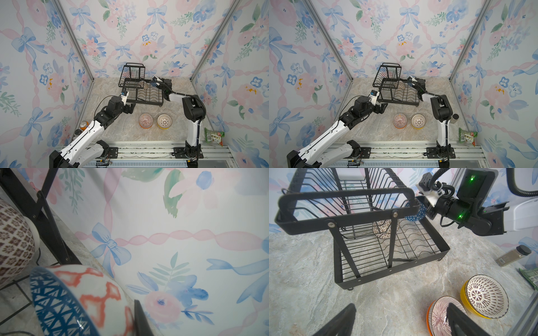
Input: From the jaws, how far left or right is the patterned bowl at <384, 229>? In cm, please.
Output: I need to move sideways to line up with the patterned bowl at <384, 229>, and the move is 7.7cm to the left.
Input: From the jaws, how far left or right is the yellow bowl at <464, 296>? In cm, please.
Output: I need to move sideways to line up with the yellow bowl at <464, 296>, and the move is 20.2cm to the right.
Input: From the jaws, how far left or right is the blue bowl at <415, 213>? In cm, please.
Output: I need to move sideways to line up with the blue bowl at <415, 213>, and the move is 3.0cm to the right.
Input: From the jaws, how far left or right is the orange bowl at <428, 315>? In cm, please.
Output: I need to move sideways to line up with the orange bowl at <428, 315>, and the move is 7.4cm to the right.
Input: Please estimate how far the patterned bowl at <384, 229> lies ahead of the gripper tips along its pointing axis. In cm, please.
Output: Depth-wise, along the approach, the patterned bowl at <384, 229> lies in front of the fingers by 38.6cm.
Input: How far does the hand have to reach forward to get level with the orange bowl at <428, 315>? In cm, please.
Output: Measured along the approach axis, the fingertips are short of the orange bowl at <428, 315> by 9.3cm.
